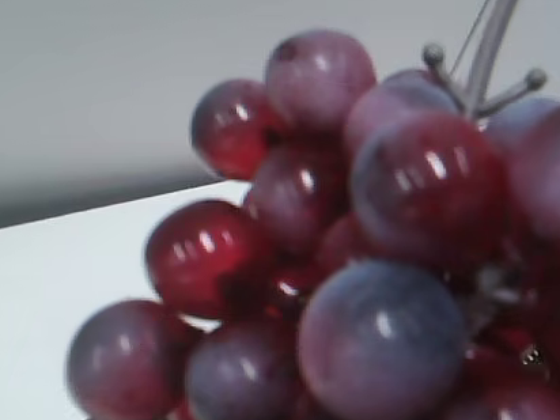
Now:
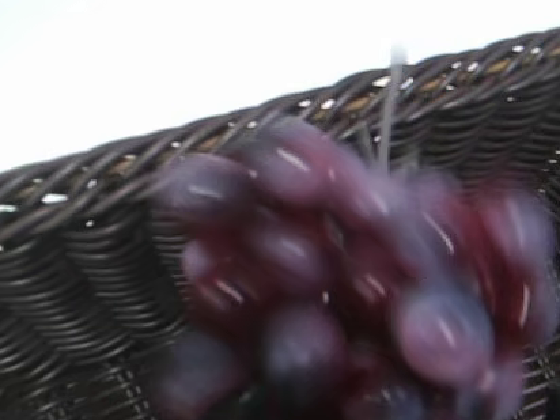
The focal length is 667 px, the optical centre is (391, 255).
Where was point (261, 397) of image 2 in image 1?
on the gripper
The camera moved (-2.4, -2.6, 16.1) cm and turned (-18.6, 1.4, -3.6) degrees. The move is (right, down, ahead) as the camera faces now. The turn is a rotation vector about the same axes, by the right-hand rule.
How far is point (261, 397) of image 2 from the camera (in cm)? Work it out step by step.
Match in image 1: it moves with the camera, so can't triangulate
Depth ≈ 11.4 cm
